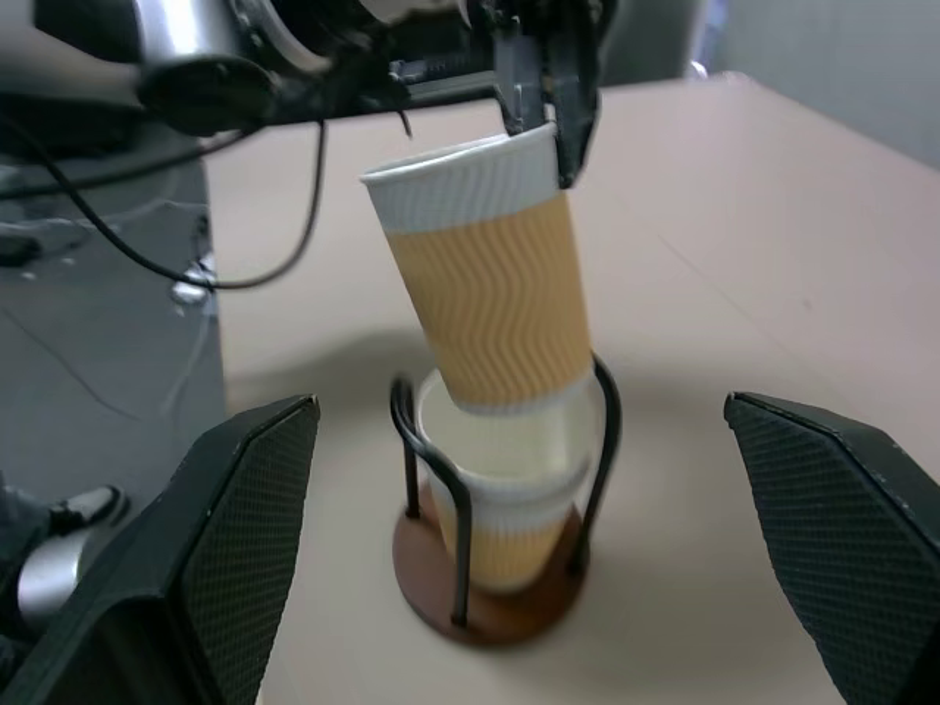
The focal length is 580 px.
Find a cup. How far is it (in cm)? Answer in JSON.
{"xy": [475, 216], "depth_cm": 16.6}
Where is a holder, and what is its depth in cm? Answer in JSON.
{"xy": [429, 576], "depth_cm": 29.0}
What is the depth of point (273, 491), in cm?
8.0
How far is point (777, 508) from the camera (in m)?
0.086
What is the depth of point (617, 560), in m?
0.299
